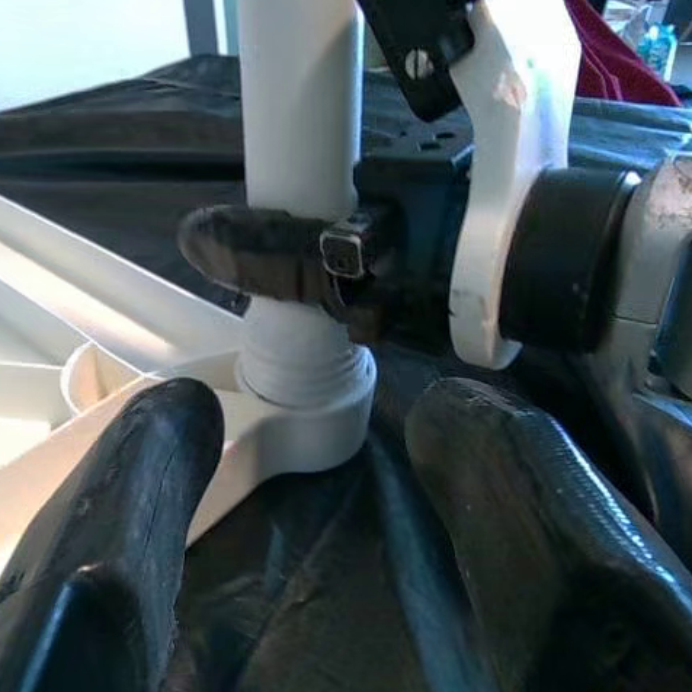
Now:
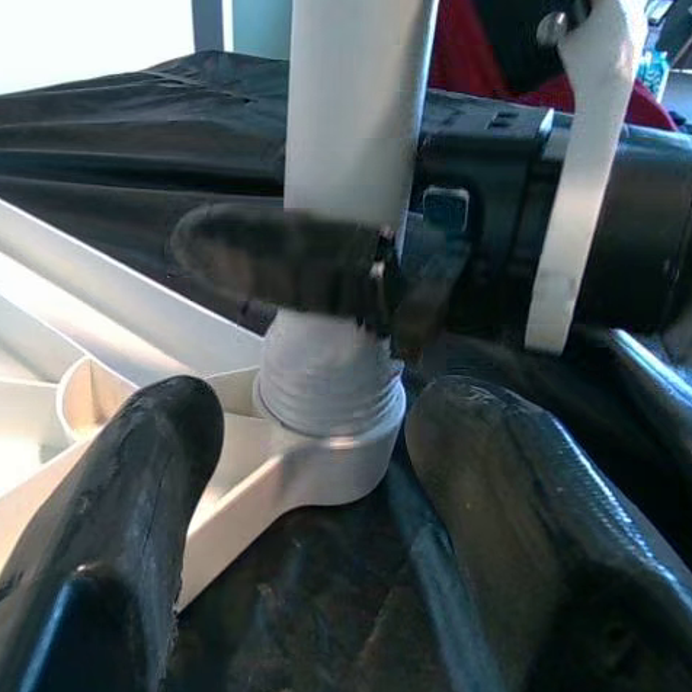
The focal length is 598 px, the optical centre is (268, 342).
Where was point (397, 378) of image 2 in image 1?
[371, 347]
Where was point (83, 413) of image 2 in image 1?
[86, 391]
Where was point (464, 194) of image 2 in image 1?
moved
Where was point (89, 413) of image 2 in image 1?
[91, 391]
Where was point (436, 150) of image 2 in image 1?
moved
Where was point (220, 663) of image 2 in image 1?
[215, 601]
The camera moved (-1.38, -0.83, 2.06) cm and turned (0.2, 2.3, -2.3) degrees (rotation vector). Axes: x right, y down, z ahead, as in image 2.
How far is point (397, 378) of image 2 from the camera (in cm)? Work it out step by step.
Same point in image 1: (371, 347)
Lens distortion: small
With the camera's turn undone = (371, 347) rotated by (-0.2, -2.3, 2.3) degrees = (346, 353)
Disparity in x = 346 - 397 = -51 px
Pixels from centre = 346 - 268 = 78 px
Depth = (focal length * move right - pixels from centre * move ahead) / disparity = (598 * (-1.38) - 78 * 2.06) / (-51) = (-825.24 - 160.68) / (-51) = -985.92 / (-51) = 19.3 cm
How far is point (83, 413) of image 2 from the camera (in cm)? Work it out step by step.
Same point in image 1: (86, 391)
Lens distortion: small
With the camera's turn undone = (86, 391) rotated by (-0.2, -2.3, 2.3) degrees = (57, 386)
Disparity in y = 386 - 413 = -27 px
Pixels from centre = 386 - 342 = 44 px
Depth = (focal length * move down - pixels from centre * move ahead) / disparity = (598 * (-0.83) - 44 * 2.06) / (-27) = (-496.34 - 90.64) / (-27) = -586.98 / (-27) = 21.7 cm
